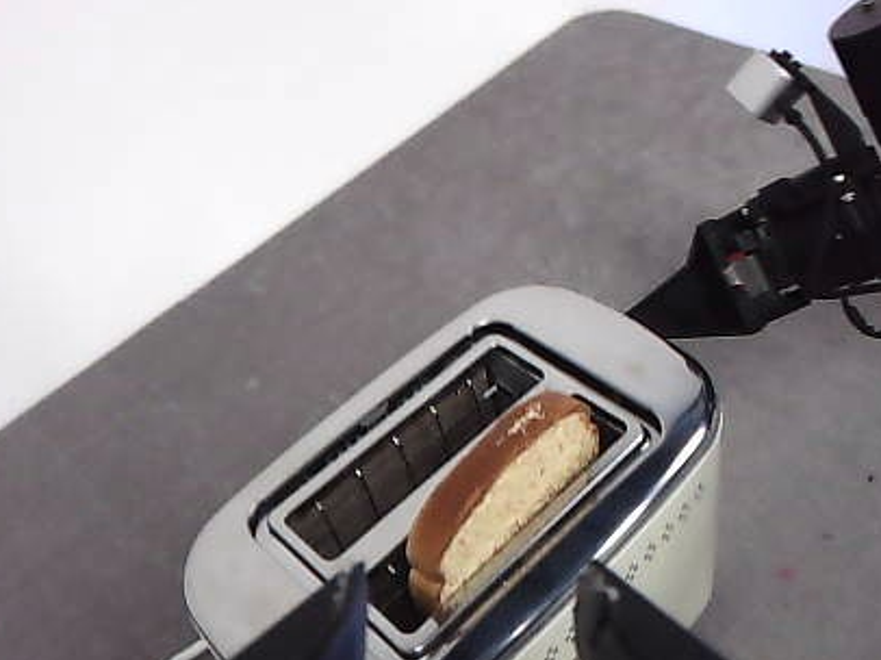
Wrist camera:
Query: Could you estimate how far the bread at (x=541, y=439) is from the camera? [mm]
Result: 424 mm
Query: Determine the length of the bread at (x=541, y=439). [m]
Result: 0.107 m
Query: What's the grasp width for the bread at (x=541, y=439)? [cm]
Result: 4.1 cm
